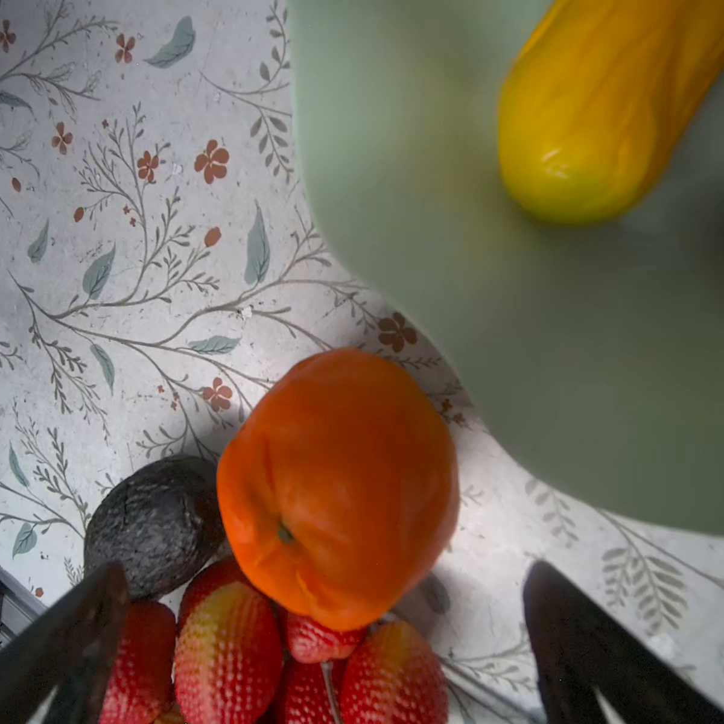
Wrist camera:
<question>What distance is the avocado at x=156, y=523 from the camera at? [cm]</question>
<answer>Roughly 15.0 centimetres.</answer>
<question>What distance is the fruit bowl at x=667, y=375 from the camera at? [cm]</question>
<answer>Roughly 10.0 centimetres.</answer>
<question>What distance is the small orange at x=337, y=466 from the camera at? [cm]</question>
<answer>Roughly 9.8 centimetres.</answer>
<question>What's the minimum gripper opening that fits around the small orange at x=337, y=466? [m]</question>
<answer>Roughly 0.061 metres.</answer>
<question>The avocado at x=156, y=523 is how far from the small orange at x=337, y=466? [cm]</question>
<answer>Roughly 9.0 centimetres.</answer>
